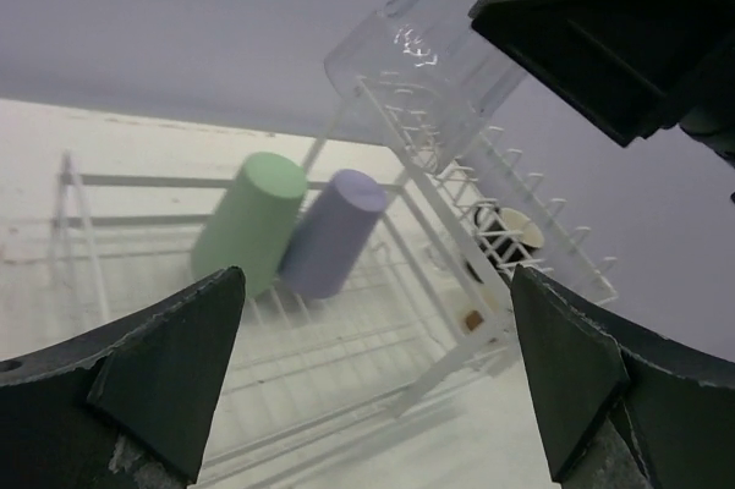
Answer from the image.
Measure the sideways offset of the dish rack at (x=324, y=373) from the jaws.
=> It comes to 2.8 inches left.
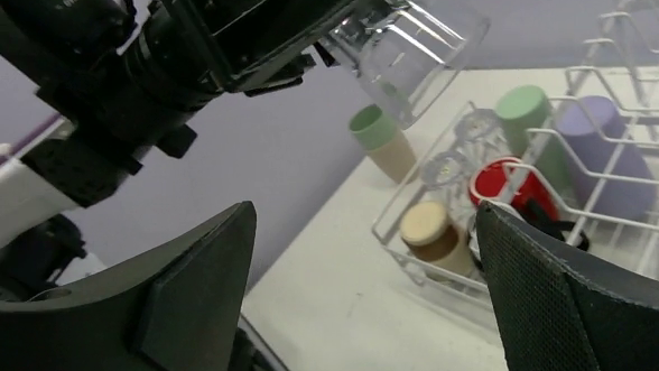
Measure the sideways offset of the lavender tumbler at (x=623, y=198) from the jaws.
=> It comes to 10.8 inches right.
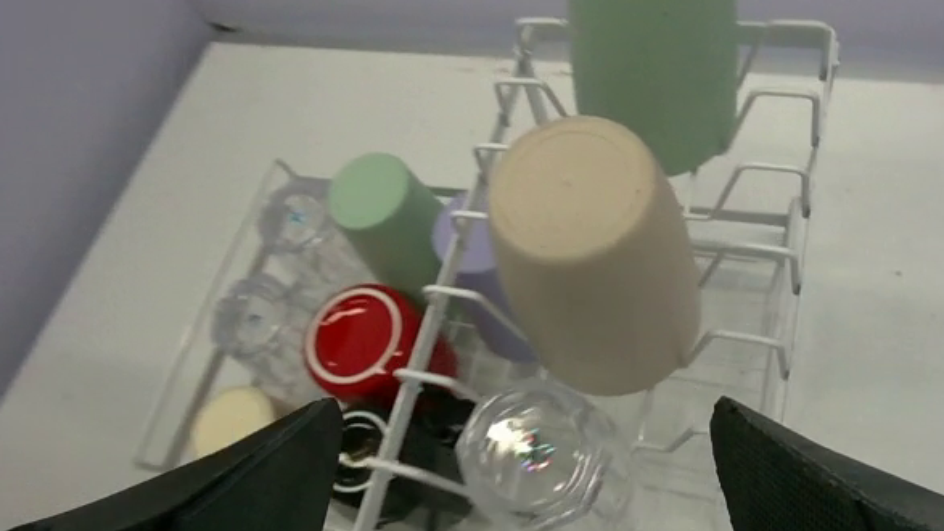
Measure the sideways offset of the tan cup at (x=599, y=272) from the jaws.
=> It comes to 0.9 inches right.
